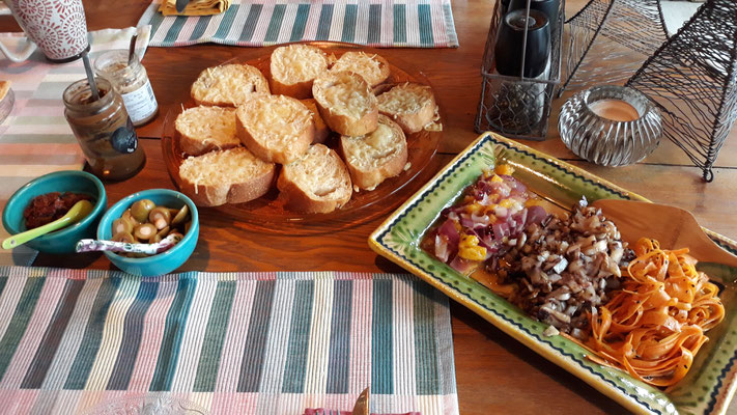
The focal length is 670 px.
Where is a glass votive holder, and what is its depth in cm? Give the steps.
Position in the image: (611, 126)
Edge pixels: (558, 121), (661, 129)
Apparent size = sqrt((661 - 558)^2 + (129 - 121)^2) = 103 px
Actual size ≈ 11.0 cm
Distance = focal length * actual size / apparent size = 670 * 11.0 / 103 = 71.6 cm
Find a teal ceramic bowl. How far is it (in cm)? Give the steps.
Position in the image: (160, 258)
Edge pixels: (105, 252), (199, 220)
Apparent size = sqrt((199 - 105)^2 + (252 - 220)^2) = 99 px
Actual size ≈ 9.3 cm
Distance = focal length * actual size / apparent size = 670 * 9.3 / 99 = 62.9 cm
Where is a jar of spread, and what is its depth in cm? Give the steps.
Position in the image: (104, 130)
Edge pixels: (77, 81), (129, 176)
Apparent size = sqrt((129 - 77)^2 + (176 - 81)^2) = 108 px
Actual size ≈ 11.1 cm
Distance = focal length * actual size / apparent size = 670 * 11.1 / 108 = 68.9 cm
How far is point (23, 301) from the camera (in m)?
0.64
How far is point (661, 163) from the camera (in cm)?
74.1
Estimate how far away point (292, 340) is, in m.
0.60
